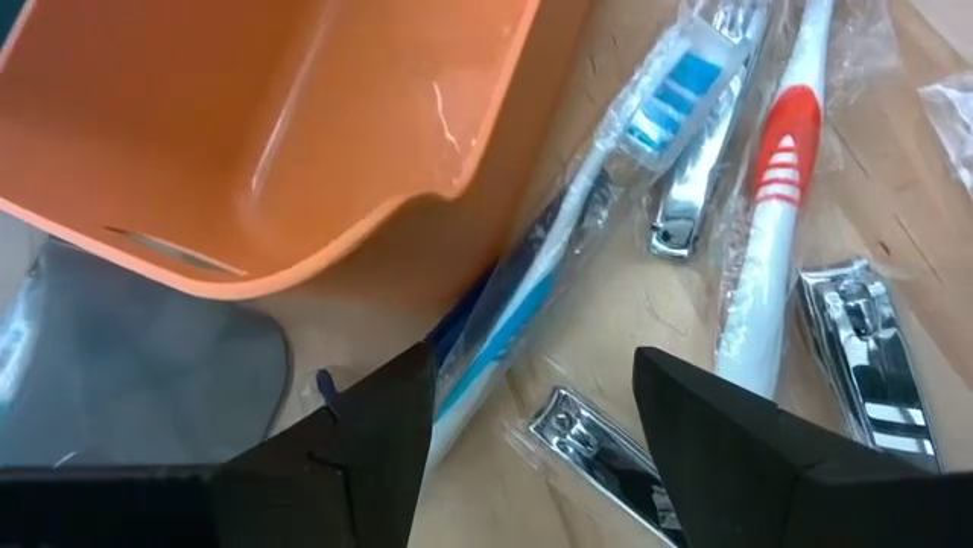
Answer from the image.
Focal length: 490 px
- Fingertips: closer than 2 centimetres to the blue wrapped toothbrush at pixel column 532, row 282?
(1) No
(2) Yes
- 1
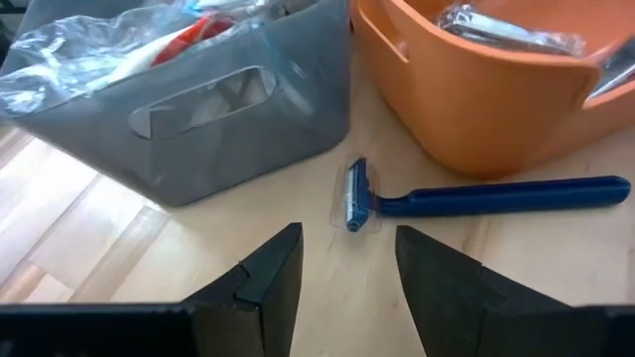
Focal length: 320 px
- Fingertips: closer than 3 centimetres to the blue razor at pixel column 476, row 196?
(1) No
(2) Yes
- 1
